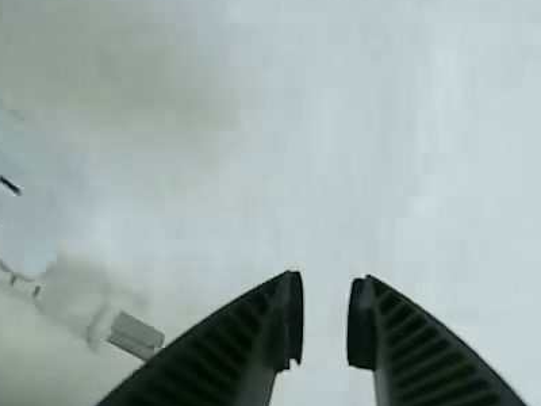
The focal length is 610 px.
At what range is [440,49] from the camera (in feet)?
0.553

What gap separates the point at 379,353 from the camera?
0.103 meters

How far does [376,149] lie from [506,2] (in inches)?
2.12

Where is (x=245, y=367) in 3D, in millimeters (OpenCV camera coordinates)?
(-4, 27, 102)

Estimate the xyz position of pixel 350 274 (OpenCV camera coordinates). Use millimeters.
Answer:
(26, 23, 193)

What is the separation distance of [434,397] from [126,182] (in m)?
0.126

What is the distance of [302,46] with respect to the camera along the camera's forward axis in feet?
0.562

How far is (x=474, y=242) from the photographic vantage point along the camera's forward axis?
0.615 ft

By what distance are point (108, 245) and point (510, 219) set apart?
4.93 inches

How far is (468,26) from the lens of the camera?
166mm

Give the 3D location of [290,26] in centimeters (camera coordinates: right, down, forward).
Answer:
(0.6, -4.9, 17.0)

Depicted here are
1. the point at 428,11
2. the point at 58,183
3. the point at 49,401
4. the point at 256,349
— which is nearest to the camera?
the point at 256,349

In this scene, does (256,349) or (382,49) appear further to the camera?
(382,49)

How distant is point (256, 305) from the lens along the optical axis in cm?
11.7

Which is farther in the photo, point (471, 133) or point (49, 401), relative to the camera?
point (49, 401)

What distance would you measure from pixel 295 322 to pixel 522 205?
99mm

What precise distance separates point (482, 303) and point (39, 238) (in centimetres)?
13.5

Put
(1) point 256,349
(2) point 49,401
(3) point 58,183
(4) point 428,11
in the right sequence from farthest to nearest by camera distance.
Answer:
(2) point 49,401 → (3) point 58,183 → (4) point 428,11 → (1) point 256,349

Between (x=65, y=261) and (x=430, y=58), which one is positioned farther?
(x=65, y=261)

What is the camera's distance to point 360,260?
19.2 cm

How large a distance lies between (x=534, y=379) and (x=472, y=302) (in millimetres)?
39

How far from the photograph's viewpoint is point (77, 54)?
7.00 inches

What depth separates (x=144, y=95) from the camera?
180mm
